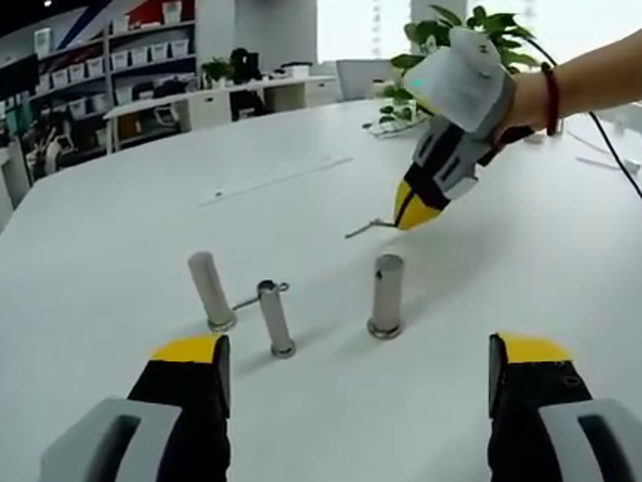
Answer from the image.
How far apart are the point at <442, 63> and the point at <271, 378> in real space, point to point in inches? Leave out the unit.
10.0
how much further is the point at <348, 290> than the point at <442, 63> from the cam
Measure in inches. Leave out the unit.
3.3
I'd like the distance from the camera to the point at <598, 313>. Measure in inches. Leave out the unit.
7.8
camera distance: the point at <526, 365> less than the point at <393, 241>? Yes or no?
Yes
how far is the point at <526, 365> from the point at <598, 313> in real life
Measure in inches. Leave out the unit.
8.8
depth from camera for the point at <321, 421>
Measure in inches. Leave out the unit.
6.8
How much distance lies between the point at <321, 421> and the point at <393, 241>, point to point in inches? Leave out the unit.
8.3
